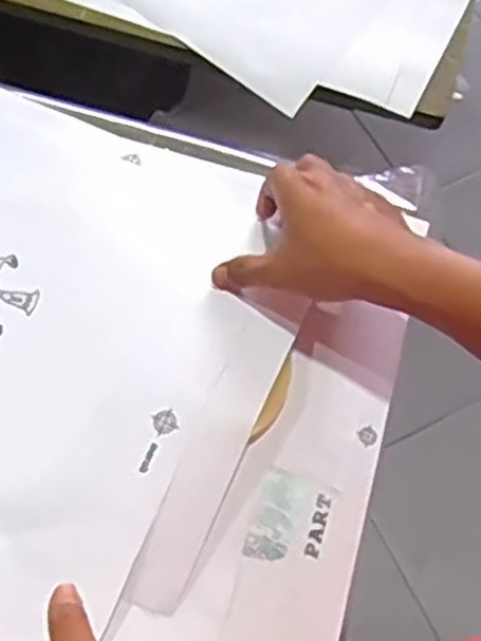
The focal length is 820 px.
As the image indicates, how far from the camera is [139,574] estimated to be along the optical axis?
483 millimetres

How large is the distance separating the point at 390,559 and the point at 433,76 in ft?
3.024

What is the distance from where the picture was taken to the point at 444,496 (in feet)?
4.657

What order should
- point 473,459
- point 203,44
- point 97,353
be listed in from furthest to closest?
point 473,459
point 203,44
point 97,353

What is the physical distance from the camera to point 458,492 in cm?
141.2

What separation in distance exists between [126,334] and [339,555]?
0.601 feet

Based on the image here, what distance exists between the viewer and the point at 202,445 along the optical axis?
1.643 feet

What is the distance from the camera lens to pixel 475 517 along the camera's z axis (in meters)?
1.414

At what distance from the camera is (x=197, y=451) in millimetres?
500

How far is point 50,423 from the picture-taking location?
50.6cm

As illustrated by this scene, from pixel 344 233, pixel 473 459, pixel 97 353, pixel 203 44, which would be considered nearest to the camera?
pixel 344 233

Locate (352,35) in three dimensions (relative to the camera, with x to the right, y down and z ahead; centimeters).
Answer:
(9.1, -23.1, 65.2)

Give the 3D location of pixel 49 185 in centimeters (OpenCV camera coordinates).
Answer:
(-13.6, -9.6, 57.0)

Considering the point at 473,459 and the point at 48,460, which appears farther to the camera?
the point at 473,459

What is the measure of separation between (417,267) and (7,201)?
0.940 ft

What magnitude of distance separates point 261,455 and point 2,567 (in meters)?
0.163

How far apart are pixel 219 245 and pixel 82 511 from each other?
19.2 centimetres

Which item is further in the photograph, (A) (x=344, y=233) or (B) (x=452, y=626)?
(B) (x=452, y=626)

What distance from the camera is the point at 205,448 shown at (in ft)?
1.643

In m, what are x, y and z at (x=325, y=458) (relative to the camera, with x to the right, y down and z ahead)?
(0.051, 0.083, 0.514)

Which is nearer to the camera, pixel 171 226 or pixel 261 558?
pixel 261 558

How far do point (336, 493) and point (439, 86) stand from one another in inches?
12.81

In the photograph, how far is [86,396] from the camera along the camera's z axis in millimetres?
512
